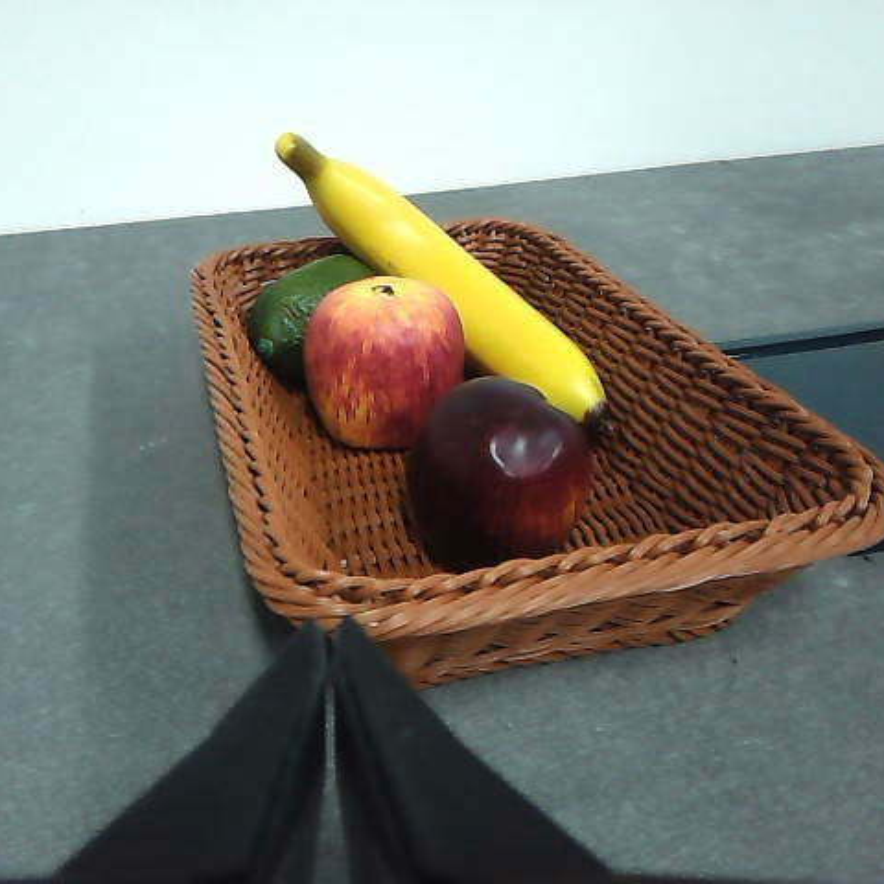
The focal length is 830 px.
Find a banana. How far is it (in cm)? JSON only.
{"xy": [380, 225], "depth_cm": 41.1}
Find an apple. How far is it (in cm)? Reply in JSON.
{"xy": [383, 339], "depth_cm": 33.2}
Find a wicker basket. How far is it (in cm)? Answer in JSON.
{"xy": [728, 487], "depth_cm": 29.8}
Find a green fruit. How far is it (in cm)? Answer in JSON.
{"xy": [282, 312], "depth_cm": 39.4}
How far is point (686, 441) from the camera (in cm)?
32.1
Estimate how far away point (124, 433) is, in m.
0.409
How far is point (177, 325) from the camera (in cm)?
51.9
